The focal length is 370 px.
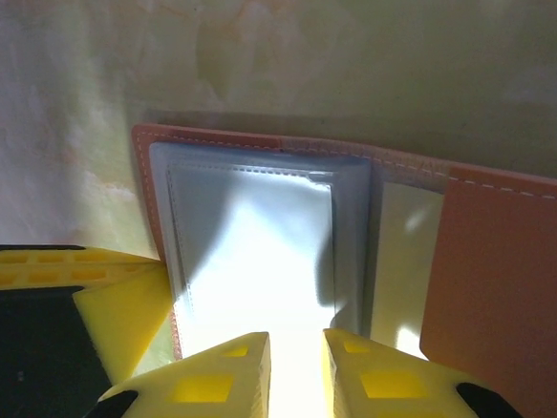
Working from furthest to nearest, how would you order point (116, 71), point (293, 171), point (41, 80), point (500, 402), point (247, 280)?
point (41, 80) > point (116, 71) > point (247, 280) > point (293, 171) > point (500, 402)

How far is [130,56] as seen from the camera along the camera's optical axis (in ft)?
0.402

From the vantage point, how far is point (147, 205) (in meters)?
0.143

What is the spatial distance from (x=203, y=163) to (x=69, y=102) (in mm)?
90

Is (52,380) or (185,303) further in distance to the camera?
(185,303)

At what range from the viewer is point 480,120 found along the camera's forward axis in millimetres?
71

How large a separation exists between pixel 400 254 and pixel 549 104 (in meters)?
0.043

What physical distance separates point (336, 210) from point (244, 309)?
0.048m

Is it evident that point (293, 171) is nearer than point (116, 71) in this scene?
Yes

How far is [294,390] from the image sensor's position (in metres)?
0.119

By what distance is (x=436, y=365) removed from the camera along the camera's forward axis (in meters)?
0.070

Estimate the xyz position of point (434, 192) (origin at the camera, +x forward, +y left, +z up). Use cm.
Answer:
(7.9, -3.4, 0.4)

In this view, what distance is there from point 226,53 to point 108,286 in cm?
7.7

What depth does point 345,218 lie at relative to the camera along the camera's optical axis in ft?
0.279

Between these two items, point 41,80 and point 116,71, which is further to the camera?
point 41,80

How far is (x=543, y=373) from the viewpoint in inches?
2.69

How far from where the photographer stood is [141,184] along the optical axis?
5.55 inches

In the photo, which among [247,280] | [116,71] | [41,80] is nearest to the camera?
[247,280]

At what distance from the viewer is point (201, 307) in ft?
0.404

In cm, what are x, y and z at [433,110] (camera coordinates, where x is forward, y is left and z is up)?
(7.6, -3.2, 2.1)

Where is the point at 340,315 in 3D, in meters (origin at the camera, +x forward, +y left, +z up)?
(0.097, -0.016, -0.028)

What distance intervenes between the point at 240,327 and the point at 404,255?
58 millimetres

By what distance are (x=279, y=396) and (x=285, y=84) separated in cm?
9.8
